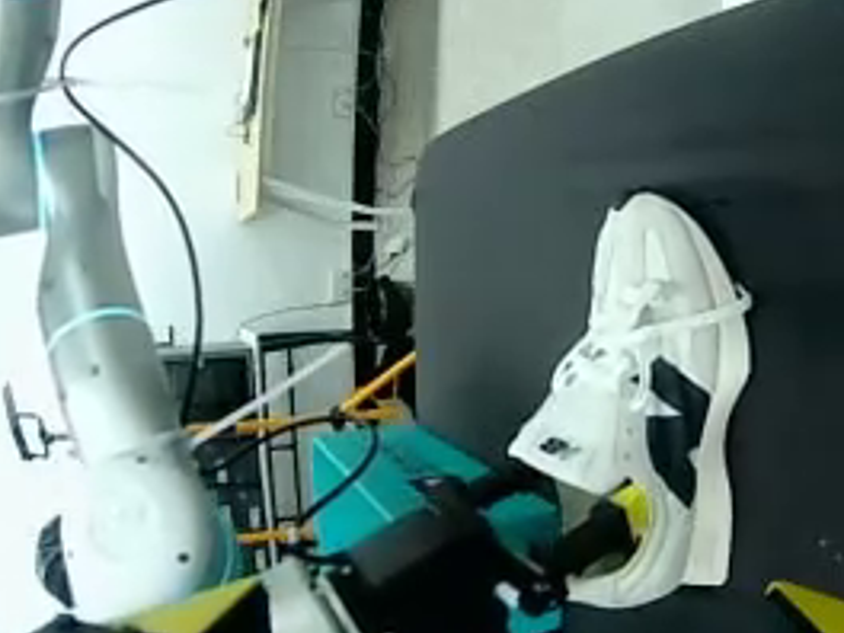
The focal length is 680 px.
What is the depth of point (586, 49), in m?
1.796
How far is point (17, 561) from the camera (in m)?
2.599
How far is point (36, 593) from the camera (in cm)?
264.9
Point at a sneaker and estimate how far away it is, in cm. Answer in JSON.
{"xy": [644, 391], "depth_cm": 42.2}
